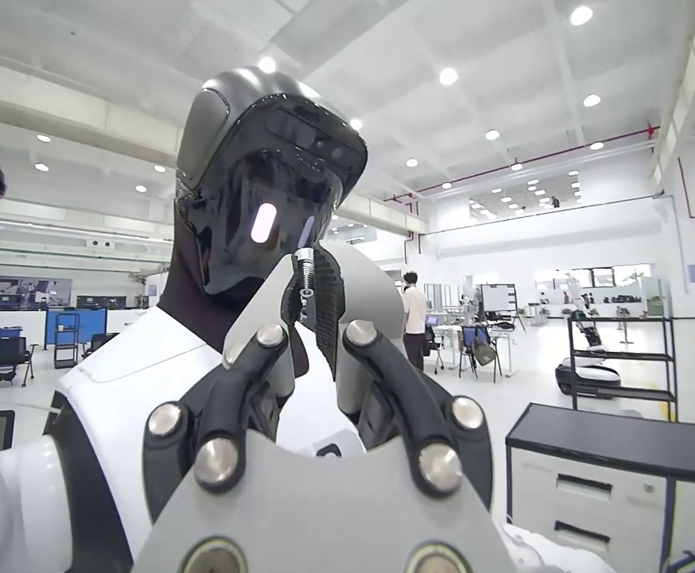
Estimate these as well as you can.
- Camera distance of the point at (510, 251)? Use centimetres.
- About 624.3 centimetres.
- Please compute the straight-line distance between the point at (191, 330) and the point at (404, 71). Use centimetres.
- About 457.5 centimetres.
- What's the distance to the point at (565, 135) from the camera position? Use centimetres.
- About 502.4 centimetres.
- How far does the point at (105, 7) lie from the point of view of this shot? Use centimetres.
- About 249.6 centimetres.
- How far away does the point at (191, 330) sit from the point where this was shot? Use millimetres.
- About 271 millimetres.
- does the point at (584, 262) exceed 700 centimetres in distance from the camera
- No.
